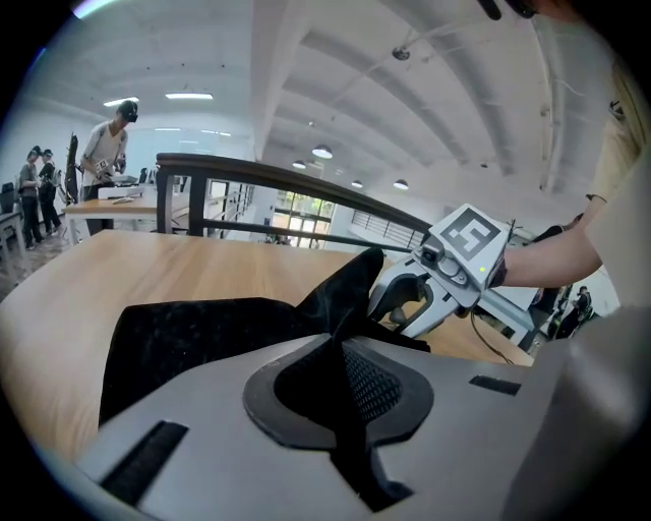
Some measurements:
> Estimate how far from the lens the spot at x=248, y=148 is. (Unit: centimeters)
368.2 centimeters
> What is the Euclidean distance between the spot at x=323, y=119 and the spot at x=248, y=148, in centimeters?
235.4 centimeters
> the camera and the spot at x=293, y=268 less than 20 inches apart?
yes
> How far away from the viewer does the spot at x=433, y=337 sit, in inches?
10.7 inches
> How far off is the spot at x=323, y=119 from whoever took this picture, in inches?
140.6 inches
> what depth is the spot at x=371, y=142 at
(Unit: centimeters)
425.5 centimeters
